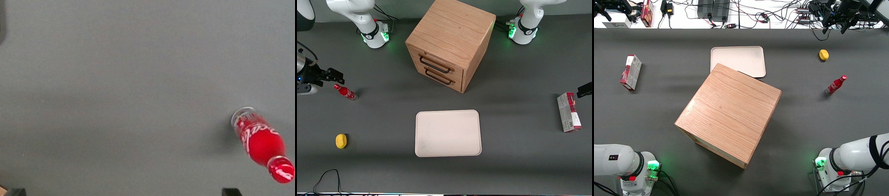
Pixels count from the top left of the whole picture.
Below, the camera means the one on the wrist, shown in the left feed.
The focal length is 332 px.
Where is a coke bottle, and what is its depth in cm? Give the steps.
Position in the image: (263, 146)
Edge pixels: (251, 158), (277, 132)
Apparent size = sqrt((277 - 251)**2 + (158 - 132)**2) = 37 px
Actual size ~ 5.0 cm
Distance from the camera = focal length * actual size / apparent size = 332 * 5.0 / 37 = 44.9 cm
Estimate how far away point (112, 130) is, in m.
0.576
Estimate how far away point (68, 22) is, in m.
0.537
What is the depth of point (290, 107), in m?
0.556
